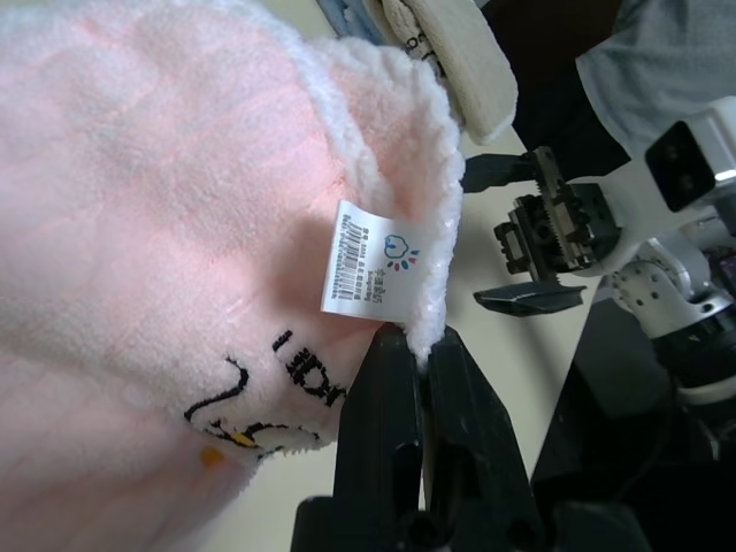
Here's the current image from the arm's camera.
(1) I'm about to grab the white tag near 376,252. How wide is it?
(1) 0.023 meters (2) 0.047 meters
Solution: (1) 0.023 meters
